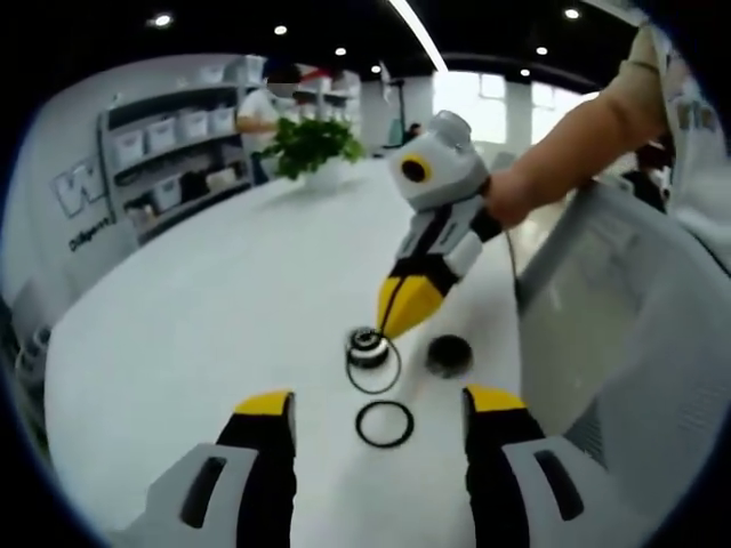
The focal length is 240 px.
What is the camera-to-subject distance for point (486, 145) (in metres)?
4.02

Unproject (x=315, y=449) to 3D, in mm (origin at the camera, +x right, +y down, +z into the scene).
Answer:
(-46, 132, 154)

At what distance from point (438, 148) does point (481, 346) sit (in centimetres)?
19.2

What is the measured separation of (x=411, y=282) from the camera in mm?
170

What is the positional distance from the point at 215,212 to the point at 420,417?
106.7 cm

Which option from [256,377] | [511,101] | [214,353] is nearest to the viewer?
[256,377]

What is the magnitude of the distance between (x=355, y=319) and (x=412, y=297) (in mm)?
130

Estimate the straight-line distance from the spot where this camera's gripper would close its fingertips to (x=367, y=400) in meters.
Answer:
0.09

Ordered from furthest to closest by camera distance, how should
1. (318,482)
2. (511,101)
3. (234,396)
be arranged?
(511,101)
(234,396)
(318,482)

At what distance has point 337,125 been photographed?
706 mm

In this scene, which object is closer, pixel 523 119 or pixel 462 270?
pixel 462 270

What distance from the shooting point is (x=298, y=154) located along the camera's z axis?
0.70 metres

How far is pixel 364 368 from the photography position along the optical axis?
0.22 metres

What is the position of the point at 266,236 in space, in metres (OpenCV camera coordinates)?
(-0.250, -0.104, 0.521)

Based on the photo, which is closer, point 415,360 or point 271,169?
point 415,360

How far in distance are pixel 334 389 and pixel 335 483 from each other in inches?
3.44

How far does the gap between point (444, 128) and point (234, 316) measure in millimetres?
331

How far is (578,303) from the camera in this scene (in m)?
0.21

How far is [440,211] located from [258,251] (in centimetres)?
38.8

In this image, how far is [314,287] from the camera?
338mm

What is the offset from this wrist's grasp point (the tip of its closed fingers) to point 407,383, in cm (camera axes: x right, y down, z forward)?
(2.6, 3.3, 8.9)

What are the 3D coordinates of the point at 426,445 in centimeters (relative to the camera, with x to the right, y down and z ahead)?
(4.0, 12.6, 15.3)

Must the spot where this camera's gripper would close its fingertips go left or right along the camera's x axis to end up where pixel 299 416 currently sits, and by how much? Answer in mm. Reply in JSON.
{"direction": "left", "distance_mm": 67}

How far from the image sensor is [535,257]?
0.29m

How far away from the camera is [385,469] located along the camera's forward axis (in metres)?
0.14

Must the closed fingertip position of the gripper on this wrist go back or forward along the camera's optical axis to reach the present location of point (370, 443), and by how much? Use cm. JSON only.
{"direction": "forward", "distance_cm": 4.2}

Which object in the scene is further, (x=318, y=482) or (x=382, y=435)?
(x=382, y=435)
